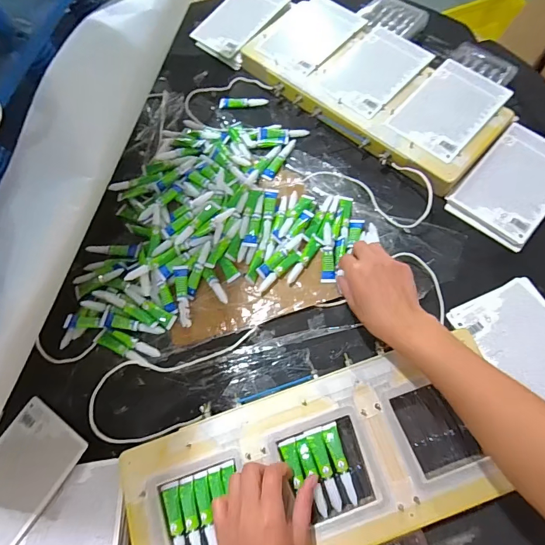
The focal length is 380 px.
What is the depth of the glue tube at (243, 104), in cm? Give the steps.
Edge pixels: (218, 103), (268, 103)
Physical size ≈ 8.5 cm
Size in pixels = 268 - 218 = 50 px
Depth = focal length · physical size / size in pixels = 380 · 8.5 / 50 = 64.6 cm
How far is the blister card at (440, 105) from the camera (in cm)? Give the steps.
Edge pixels: (480, 74), (415, 145)
Physical size ≈ 14.6 cm
Size in pixels = √((480 - 415)² + (145 - 74)²) = 96 px
Depth = focal length · physical size / size in pixels = 380 · 14.6 / 96 = 57.8 cm
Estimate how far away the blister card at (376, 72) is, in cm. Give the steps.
Edge pixels: (338, 103), (406, 39)
Physical size ≈ 15.2 cm
Size in pixels = √((406 - 338)² + (103 - 39)²) = 93 px
Depth = focal length · physical size / size in pixels = 380 · 15.2 / 93 = 62.1 cm
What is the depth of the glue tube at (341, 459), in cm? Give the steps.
Edge pixels: (327, 424), (351, 504)
Physical size ≈ 9.1 cm
Size in pixels = √((351 - 327)² + (504 - 424)²) = 84 px
Depth = focal length · physical size / size in pixels = 380 · 9.1 / 84 = 41.2 cm
